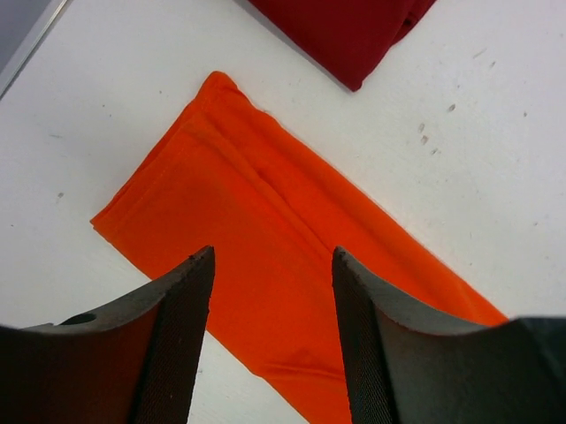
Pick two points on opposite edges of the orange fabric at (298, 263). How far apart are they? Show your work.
Physical size: about 18.0 cm
Endpoints: (226, 347), (361, 192)
Size in the image = sqrt((361 - 226)^2 + (347 - 192)^2) = 206 px
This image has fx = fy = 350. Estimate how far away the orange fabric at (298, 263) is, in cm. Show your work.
Depth = focal length * physical size / size in the image = 350 * 18.0 / 206 = 30.6 cm
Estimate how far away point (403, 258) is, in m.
0.308
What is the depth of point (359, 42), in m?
0.275
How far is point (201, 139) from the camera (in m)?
0.288
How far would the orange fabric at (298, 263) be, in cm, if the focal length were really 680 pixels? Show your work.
Depth = focal length * physical size / size in the image = 680 * 18.0 / 206 = 59.4 cm
